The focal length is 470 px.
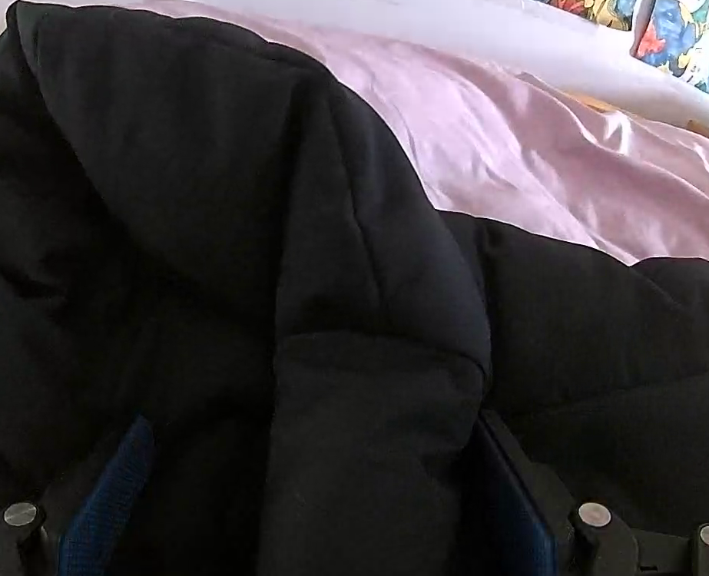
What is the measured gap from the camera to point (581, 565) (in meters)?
0.062

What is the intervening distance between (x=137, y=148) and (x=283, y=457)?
0.083 meters

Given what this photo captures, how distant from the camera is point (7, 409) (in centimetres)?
9.2

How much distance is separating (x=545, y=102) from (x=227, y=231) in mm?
358

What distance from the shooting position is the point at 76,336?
0.349 ft

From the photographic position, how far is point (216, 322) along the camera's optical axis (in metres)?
0.114

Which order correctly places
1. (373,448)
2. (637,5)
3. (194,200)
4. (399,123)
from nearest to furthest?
1. (373,448)
2. (194,200)
3. (399,123)
4. (637,5)

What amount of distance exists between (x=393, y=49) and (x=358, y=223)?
31.4cm

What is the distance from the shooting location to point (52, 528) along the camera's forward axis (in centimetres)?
6.0

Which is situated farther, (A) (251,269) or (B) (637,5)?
(B) (637,5)

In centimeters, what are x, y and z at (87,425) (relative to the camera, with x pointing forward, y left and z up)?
(9.8, 6.4, -3.4)

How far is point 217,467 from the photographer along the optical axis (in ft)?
0.332

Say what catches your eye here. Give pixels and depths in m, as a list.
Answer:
- black puffy jacket [184,205]: 0.109 m

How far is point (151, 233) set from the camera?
111 millimetres

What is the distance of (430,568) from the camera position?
7.8 cm

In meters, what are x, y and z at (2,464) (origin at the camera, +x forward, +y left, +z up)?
(0.088, 0.087, -0.045)

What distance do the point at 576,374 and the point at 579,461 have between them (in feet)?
0.074

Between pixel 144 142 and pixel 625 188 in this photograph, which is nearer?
pixel 144 142
